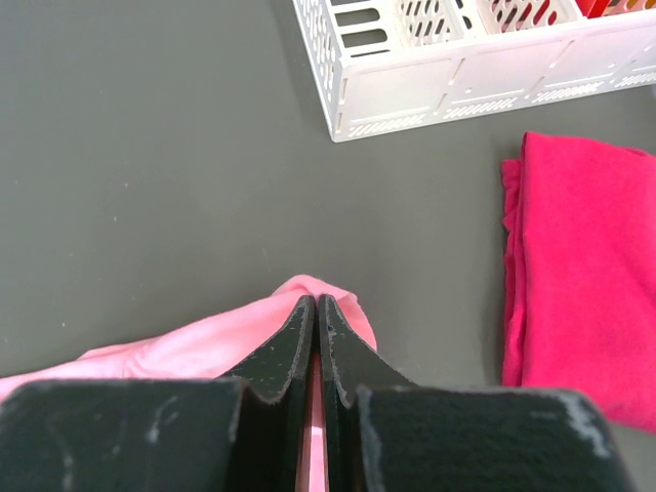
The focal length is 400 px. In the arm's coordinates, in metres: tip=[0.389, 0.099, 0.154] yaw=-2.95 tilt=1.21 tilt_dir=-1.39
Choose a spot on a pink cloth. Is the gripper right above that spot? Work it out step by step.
Pink cloth: at (579, 220)
Spot straight below the gripper: (314, 343)
Error right in the picture ≈ 0.186 m
Error up in the picture ≈ 0.084 m
Picture right, in the arm's axes = (cos(yaw), sin(yaw)) = (cos(-2.95), sin(-2.95)) = (-0.982, -0.190)
Picture up, in the arm's axes = (-sin(yaw), cos(yaw)) = (0.190, -0.982)
Move = error right × picture right + error up × picture up = 0.186 × (-0.982, -0.190) + 0.084 × (0.190, -0.982) = (-0.167, -0.118) m
Goal = tip + move = (0.389, 0.099) + (-0.167, -0.118) = (0.222, -0.019) m
Length of the move = √((-0.167)² + (-0.118)²) = 0.204 m
Lined up (within 0.02 m)? 0.204 ≥ 0.02, so no
